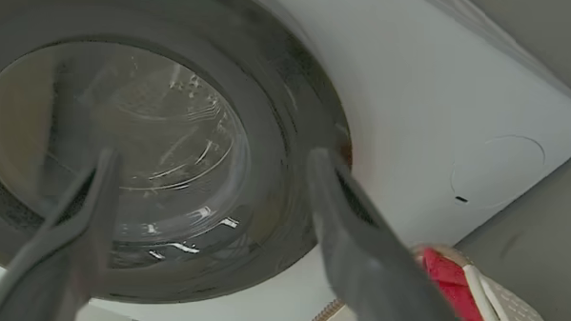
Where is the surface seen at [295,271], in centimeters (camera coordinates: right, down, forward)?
(1.1, 15.3, 67.0)

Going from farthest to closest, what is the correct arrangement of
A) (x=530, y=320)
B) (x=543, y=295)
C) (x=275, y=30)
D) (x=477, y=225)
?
1. (x=477, y=225)
2. (x=543, y=295)
3. (x=530, y=320)
4. (x=275, y=30)

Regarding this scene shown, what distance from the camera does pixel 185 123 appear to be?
54.3 cm

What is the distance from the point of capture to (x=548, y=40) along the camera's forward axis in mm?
714

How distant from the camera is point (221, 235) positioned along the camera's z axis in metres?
0.58

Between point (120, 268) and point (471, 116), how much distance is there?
45.9 centimetres

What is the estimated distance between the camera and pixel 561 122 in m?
0.55

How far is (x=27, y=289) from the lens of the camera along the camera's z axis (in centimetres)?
7.2

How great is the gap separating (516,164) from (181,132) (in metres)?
0.39

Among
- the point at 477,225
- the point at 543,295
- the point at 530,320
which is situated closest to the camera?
the point at 530,320

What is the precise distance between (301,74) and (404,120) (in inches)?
6.52

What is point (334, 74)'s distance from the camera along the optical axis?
1.548 ft

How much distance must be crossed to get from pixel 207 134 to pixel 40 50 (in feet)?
0.71

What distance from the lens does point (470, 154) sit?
56.5 centimetres

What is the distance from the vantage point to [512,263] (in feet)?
2.08

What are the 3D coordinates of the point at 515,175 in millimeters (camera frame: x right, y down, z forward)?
(263, 16, 598)

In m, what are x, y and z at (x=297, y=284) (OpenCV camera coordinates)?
(0.014, 0.175, 0.690)

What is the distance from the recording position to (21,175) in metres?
0.53

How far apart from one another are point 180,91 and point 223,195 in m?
0.14

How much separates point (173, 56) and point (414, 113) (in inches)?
10.20

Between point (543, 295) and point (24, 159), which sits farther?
point (543, 295)

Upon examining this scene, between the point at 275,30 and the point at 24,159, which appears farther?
the point at 24,159

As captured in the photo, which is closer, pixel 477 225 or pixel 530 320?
pixel 530 320
